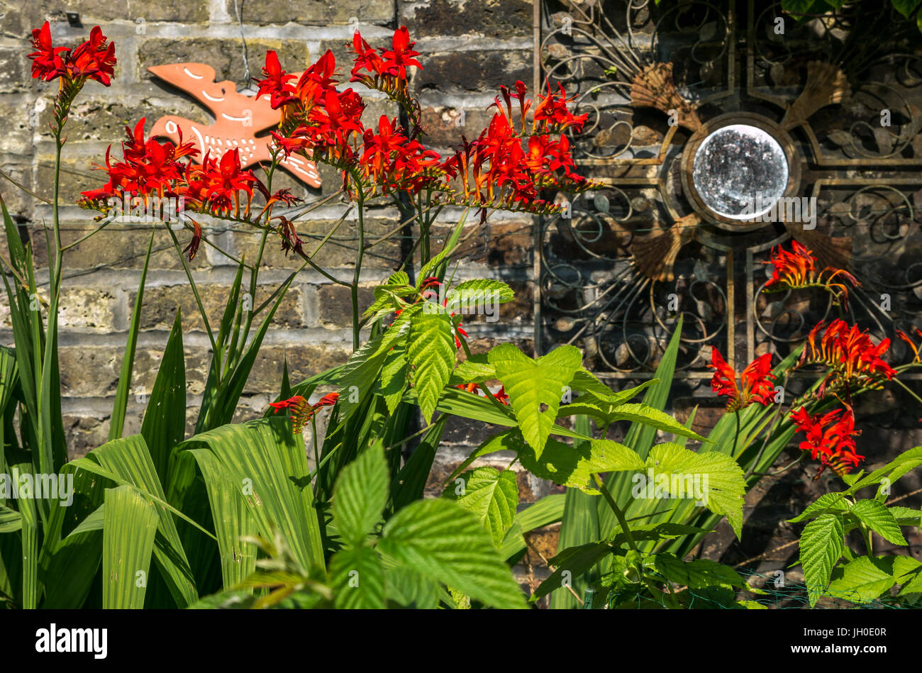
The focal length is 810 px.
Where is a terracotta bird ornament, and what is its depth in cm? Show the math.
Pixel: (227, 120)
Endpoints: (147, 68), (319, 181)
Apparent size = √((319 - 147)² + (181 - 68)²) = 206 px
True size ≈ 22.7 cm
Distance = focal length × true size / apparent size = 810 × 22.7 / 206 = 89.3 cm
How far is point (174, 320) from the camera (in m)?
0.912
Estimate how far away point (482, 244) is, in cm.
93.7
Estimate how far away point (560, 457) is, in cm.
43.7
